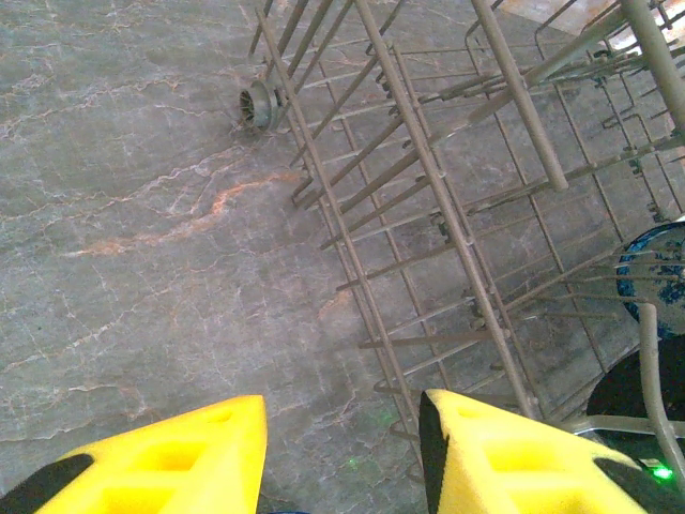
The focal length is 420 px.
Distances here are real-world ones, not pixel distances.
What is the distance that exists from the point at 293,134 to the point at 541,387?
313mm

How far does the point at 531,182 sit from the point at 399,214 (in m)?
0.179

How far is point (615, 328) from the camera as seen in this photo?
0.447 meters

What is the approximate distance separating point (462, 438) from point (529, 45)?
22.28 inches

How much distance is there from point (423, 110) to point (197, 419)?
386 millimetres

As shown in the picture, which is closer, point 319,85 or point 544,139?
point 544,139

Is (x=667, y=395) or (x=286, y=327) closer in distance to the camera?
(x=667, y=395)

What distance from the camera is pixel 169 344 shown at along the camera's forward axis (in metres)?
0.262

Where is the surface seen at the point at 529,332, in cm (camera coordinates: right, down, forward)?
(17.9, 7.0, 39.2)

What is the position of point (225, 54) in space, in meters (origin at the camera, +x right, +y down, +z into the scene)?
(-0.089, -0.161, 0.331)

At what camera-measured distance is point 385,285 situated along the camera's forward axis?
0.340 m

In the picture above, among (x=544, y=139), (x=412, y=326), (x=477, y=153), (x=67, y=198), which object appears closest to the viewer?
(x=544, y=139)

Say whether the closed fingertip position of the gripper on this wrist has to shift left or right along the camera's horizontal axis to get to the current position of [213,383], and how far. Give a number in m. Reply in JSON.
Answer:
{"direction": "left", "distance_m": 0.080}

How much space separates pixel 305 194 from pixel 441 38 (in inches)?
10.14

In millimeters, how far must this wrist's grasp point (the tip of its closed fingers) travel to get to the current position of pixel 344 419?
218

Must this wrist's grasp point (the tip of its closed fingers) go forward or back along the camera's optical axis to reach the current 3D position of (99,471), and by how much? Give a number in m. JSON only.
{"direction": "back", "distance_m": 0.032}

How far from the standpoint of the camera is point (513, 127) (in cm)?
45.9

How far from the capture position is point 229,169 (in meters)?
0.308

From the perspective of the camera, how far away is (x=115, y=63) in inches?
11.49

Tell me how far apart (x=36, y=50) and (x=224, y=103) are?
12.1cm

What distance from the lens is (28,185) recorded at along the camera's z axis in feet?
0.825

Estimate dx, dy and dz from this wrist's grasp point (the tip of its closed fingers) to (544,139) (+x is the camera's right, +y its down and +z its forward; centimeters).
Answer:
(6.5, -7.3, 4.1)

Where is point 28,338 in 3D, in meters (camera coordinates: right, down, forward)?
(-0.172, 0.045, 0.233)

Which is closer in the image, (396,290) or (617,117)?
(396,290)

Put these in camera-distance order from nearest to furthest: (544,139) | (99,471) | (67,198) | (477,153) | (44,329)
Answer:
(99,471)
(544,139)
(44,329)
(67,198)
(477,153)

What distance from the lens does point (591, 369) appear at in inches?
16.31

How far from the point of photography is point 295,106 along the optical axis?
0.250m
